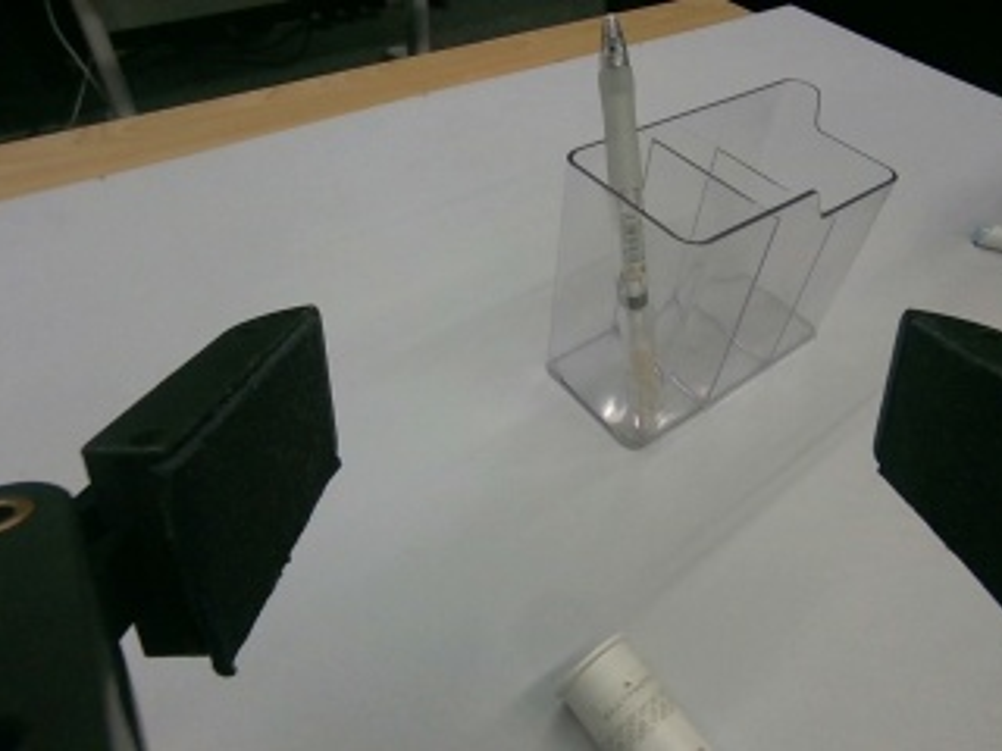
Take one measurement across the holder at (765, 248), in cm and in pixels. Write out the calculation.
Actual size ≈ 14.7 cm
Opposite edges: (553, 336), (846, 144)
Size in pixels = √((846 − 553)² + (336 − 144)²) = 350 px
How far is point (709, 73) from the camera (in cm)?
52.5
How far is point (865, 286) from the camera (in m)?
0.358
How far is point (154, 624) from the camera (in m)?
0.069
